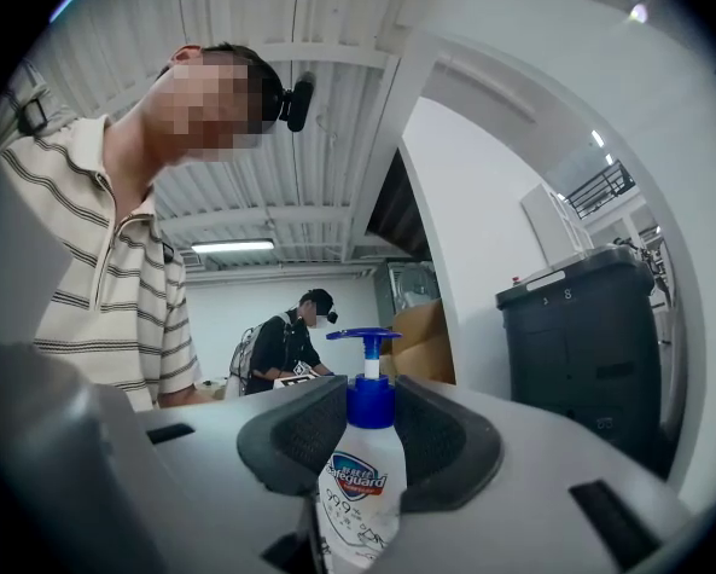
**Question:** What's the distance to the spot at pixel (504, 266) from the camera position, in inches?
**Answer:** 35.2

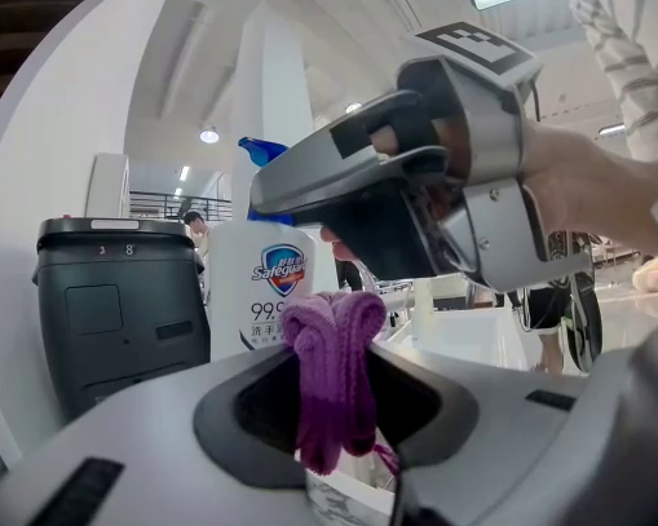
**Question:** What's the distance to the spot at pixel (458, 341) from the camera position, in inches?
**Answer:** 31.8

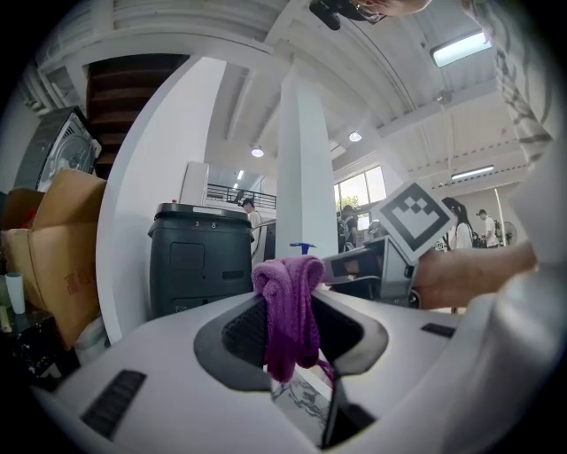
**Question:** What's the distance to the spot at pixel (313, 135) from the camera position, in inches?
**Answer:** 24.0

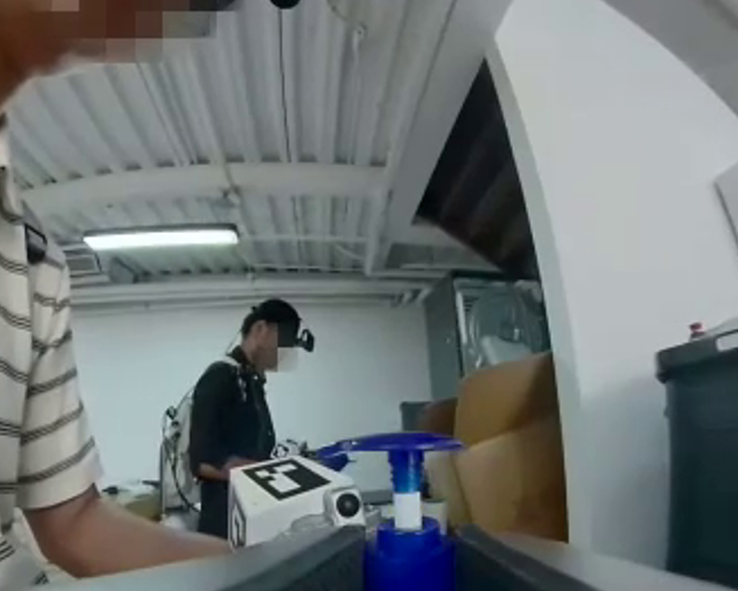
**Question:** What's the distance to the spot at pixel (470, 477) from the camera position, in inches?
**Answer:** 32.5

